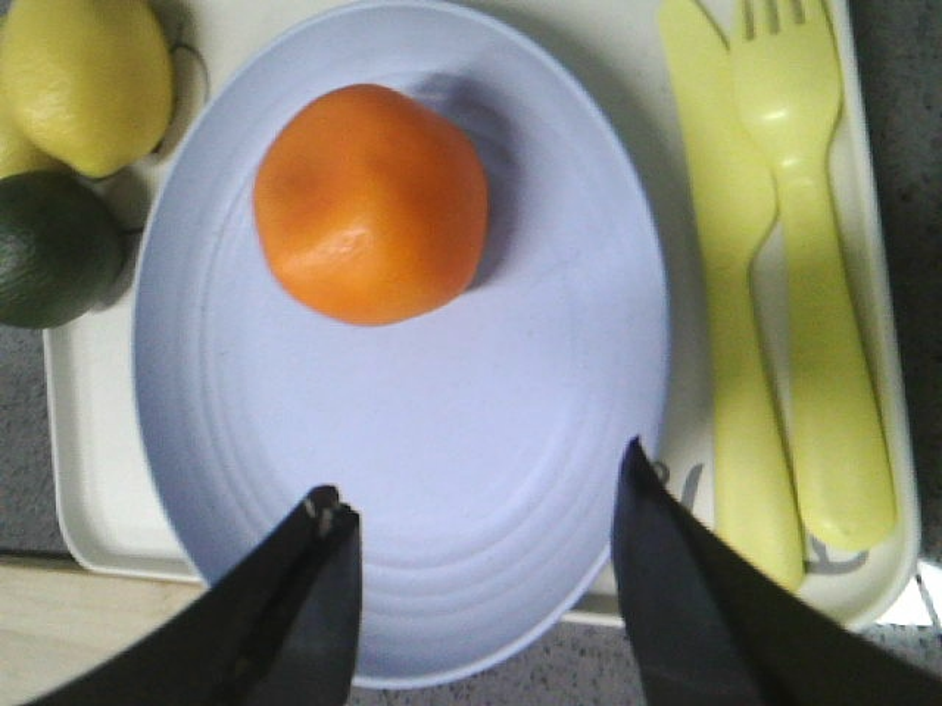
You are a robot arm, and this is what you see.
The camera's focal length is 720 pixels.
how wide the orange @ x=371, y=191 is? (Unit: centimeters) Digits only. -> 6.9
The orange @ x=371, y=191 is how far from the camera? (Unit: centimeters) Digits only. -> 18.9
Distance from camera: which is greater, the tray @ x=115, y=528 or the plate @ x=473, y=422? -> tray
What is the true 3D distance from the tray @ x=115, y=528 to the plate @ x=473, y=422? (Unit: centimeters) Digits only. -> 21.4
